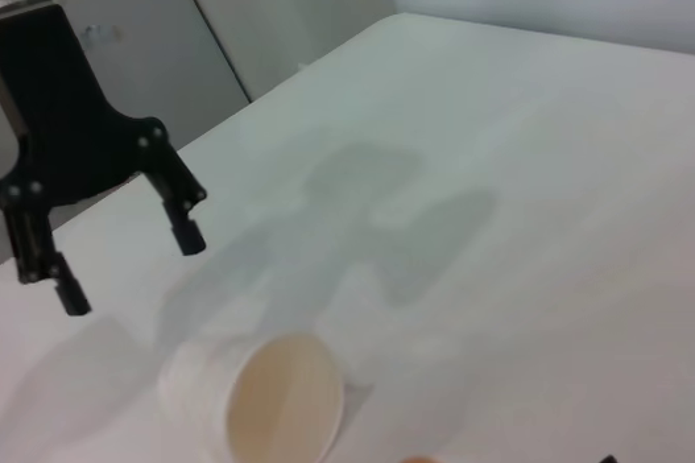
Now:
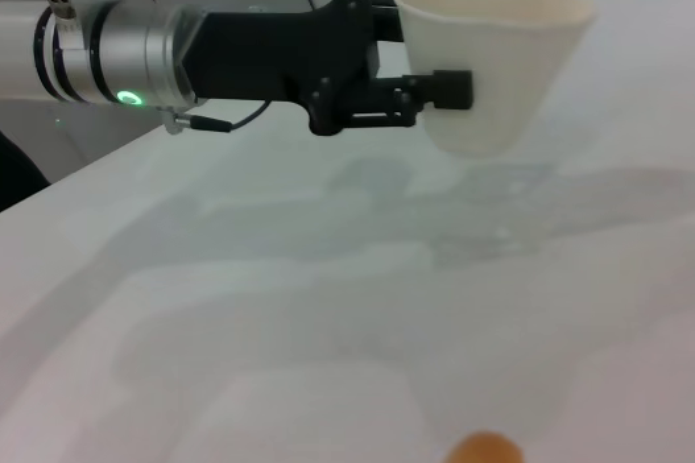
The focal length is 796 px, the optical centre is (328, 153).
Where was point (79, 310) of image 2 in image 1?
[21, 393]
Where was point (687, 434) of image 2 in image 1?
[589, 432]
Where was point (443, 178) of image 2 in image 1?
[363, 228]
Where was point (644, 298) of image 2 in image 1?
[545, 317]
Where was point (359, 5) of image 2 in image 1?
moved
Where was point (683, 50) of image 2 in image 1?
[566, 94]
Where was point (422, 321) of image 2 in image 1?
[351, 361]
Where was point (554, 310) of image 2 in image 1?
[468, 337]
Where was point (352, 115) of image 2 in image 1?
moved
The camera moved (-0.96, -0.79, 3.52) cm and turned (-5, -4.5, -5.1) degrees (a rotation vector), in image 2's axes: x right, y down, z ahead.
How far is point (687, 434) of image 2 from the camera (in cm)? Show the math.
In image 1: (589, 432)
Lens distortion: small
Without the rotation = (589, 432) rotated by (5, 4.5, 5.1) degrees = (629, 387)
Disparity in x = 629 - 687 = -58 px
Pixels from centre = 629 - 328 = 301 px
Depth = (focal length × move right - pixels from centre × move ahead) / disparity = (796 × (-0.96) - 301 × 3.52) / (-58) = (-764.16 - 1059.52) / (-58) = -1823.68 / (-58) = 31.4 cm
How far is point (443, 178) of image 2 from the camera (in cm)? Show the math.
In image 1: (363, 228)
Lens distortion: small
Without the rotation = (363, 228) rotated by (5, 4.5, 5.1) degrees = (422, 164)
Disparity in x = 422 - 443 = -21 px
Pixels from centre = 422 - 328 = 94 px
Depth = (focal length × move right - pixels from centre × move ahead) / disparity = (796 × (-0.96) - 94 × 3.52) / (-21) = (-764.16 - 330.88) / (-21) = -1095.04 / (-21) = 52.1 cm
